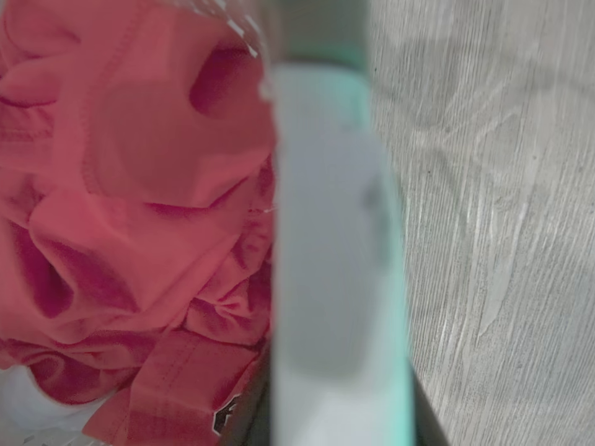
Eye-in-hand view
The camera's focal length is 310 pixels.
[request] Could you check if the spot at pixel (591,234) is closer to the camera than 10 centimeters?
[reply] No
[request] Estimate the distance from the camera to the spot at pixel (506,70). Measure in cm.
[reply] 17.3
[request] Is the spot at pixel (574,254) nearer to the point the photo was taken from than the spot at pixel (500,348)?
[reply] Yes
